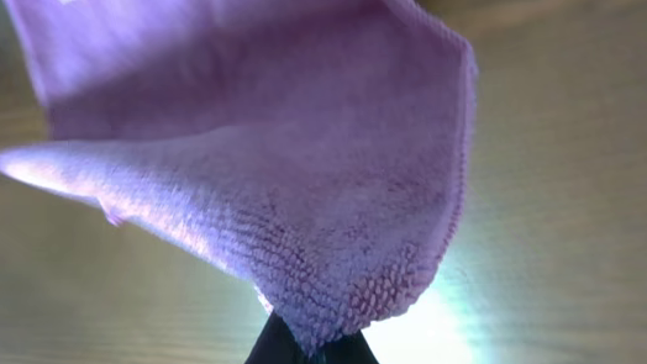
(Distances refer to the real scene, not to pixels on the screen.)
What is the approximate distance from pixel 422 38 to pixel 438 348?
0.589 ft

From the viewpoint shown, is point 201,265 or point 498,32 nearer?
point 498,32

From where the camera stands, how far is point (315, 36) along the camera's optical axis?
0.207 metres

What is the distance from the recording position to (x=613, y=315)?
0.704ft

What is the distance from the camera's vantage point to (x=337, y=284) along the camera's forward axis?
0.268 feet

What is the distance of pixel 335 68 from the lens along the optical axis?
0.674 feet

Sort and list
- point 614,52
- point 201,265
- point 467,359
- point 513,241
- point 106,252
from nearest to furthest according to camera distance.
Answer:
point 614,52, point 513,241, point 467,359, point 201,265, point 106,252

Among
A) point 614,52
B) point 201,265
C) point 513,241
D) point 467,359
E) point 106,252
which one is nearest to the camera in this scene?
point 614,52

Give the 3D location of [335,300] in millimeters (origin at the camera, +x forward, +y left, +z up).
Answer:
(79, -2, -23)

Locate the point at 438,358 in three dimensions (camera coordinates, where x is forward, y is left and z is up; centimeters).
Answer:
(25.0, -7.0, -10.7)

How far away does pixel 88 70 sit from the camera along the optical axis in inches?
9.91

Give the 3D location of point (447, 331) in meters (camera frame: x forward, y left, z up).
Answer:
(0.243, -0.073, -0.088)

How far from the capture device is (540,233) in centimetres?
21.2

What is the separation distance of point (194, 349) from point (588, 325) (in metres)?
0.260

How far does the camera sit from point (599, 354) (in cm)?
22.3

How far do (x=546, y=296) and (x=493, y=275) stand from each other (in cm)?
2.8

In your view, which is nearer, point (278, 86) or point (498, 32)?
point (498, 32)

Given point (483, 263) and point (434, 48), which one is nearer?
point (434, 48)

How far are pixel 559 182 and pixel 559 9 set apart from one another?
81 mm

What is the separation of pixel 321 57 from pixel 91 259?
24.4 cm

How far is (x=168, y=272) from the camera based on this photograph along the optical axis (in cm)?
29.0

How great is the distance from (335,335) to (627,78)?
18.8 centimetres

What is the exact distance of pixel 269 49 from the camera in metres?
0.216
